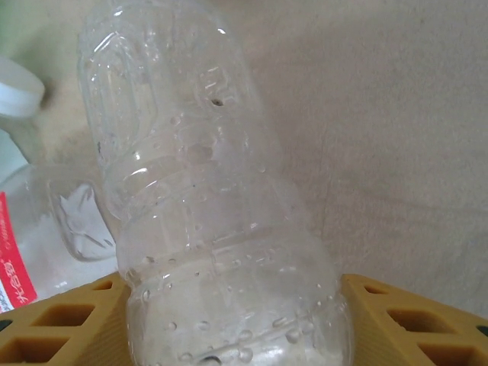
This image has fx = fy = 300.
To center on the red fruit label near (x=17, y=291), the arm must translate left.
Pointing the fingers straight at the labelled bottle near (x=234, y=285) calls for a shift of 0.2 cm left and 2.1 cm up.
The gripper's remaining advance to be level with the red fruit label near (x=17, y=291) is 2.1 cm.
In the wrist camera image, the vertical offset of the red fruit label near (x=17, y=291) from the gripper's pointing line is 2.5 cm down.
